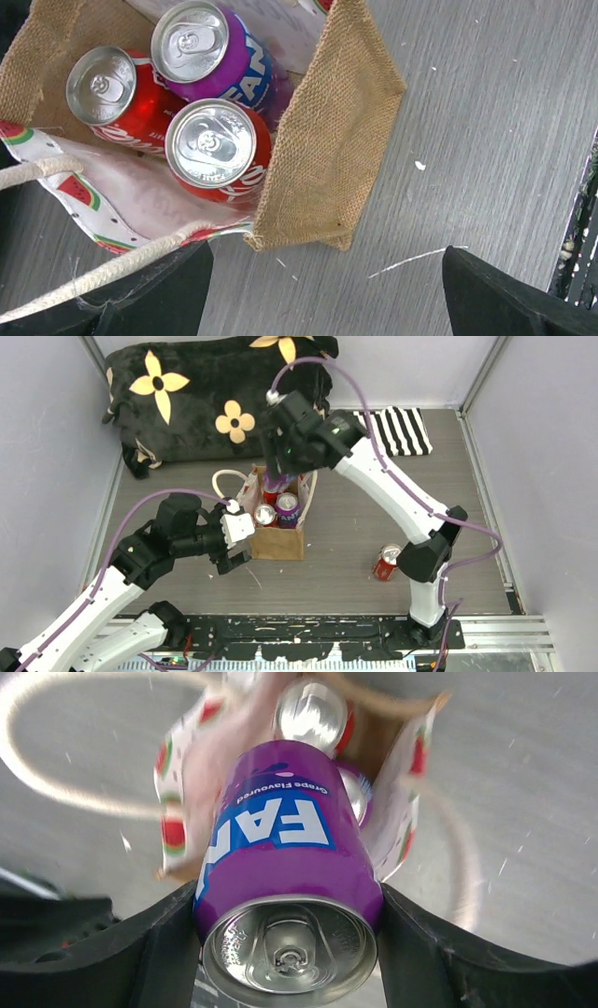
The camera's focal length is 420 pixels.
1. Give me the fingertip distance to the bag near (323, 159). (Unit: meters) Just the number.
0.109
